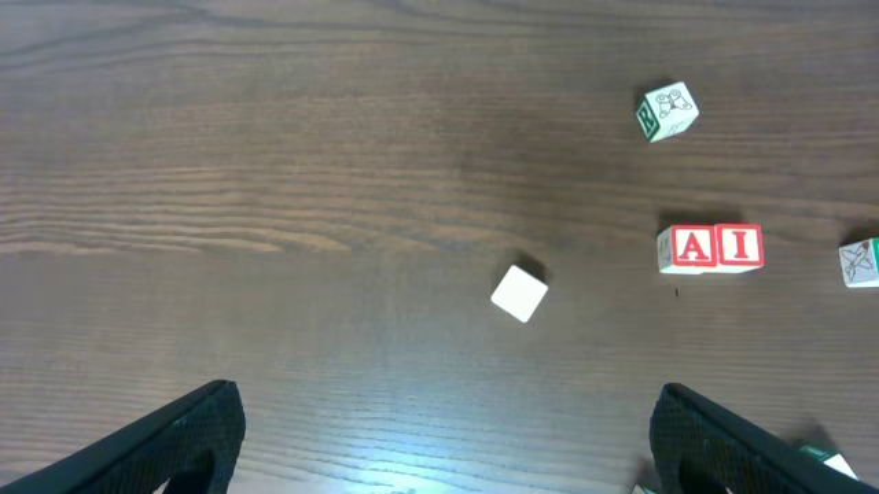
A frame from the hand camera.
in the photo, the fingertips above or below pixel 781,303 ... below
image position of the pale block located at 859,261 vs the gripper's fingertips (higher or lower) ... higher
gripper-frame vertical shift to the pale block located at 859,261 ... 7 cm down
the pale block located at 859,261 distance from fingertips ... 36 cm
